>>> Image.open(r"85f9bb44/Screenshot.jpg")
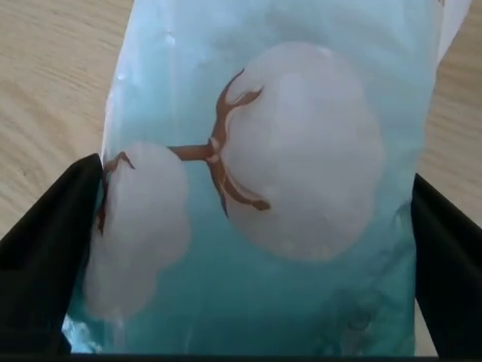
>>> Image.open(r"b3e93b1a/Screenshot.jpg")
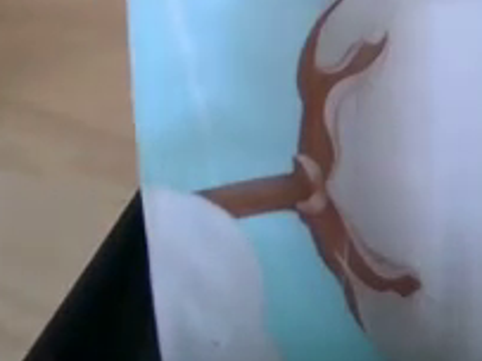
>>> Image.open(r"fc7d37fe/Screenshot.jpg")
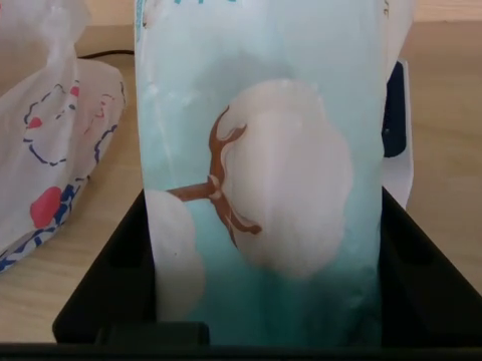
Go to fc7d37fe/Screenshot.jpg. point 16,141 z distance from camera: 8 inches
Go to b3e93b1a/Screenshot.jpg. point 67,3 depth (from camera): 25 inches
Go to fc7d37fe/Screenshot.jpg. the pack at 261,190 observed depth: 3 inches
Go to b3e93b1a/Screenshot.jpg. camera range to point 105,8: 24 inches
